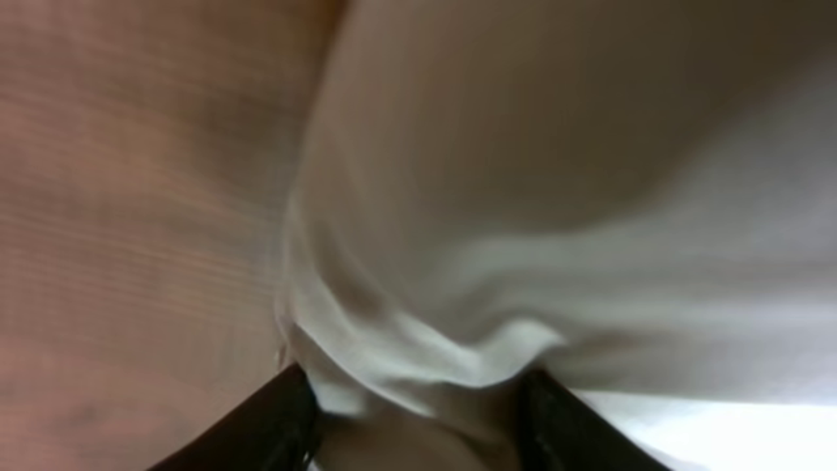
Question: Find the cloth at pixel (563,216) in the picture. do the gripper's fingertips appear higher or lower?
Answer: Lower

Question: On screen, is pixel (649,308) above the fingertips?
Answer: Yes

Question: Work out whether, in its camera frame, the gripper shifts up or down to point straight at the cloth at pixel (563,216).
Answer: Up

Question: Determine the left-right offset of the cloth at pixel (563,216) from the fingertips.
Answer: 3.2 cm to the right

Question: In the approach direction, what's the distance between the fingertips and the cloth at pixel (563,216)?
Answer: 1.3 cm

